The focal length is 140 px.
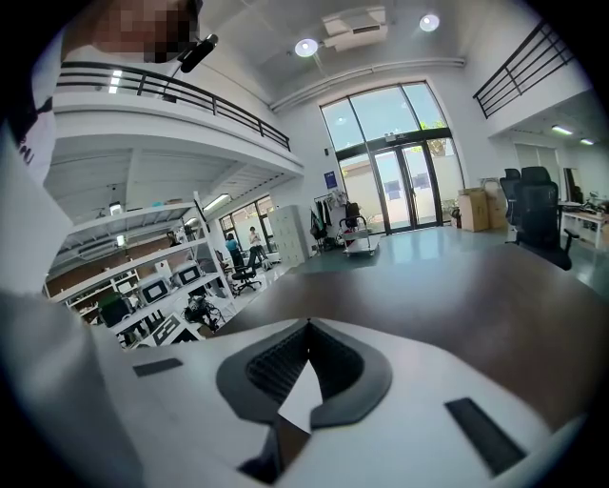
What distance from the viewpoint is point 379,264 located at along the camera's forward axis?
7.849 feet

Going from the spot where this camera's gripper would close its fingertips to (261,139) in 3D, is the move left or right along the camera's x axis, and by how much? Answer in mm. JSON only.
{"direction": "left", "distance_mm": 900}

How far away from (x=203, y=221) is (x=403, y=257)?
10.164 feet

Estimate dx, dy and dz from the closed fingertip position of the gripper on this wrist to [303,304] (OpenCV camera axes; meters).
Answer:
(-0.011, 0.169, 0.425)

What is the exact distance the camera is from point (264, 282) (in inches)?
150.08

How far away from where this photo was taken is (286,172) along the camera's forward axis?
11.732ft

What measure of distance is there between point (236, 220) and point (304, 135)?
13.957 feet

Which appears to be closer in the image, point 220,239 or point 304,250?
point 304,250

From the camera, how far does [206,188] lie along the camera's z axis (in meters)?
3.11

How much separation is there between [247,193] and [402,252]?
202.66 inches

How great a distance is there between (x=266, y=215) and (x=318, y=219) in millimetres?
2232

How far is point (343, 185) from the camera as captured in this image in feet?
12.60

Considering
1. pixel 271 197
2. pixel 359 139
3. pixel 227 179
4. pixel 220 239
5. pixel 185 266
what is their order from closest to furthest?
pixel 185 266 < pixel 227 179 < pixel 359 139 < pixel 271 197 < pixel 220 239

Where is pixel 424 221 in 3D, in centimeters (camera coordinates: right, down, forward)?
(341.8, -73.7, 349.4)

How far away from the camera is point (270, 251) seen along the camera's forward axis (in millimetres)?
5593

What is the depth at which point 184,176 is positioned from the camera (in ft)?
7.39

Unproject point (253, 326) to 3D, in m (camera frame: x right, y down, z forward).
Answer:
(-0.196, 0.288, 0.464)

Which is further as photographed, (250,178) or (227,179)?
(250,178)

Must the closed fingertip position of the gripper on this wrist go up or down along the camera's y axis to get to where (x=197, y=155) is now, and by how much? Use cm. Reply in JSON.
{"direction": "up", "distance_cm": 163.7}

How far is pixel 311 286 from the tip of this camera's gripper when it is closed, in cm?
56.8

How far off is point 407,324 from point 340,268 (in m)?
2.50

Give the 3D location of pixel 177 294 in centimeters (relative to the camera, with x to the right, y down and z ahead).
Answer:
(-128.6, 47.5, 109.2)

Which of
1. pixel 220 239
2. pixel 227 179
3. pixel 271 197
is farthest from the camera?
pixel 220 239

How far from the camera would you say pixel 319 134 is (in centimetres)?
360.3

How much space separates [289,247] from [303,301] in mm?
3978

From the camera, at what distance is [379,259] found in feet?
8.44
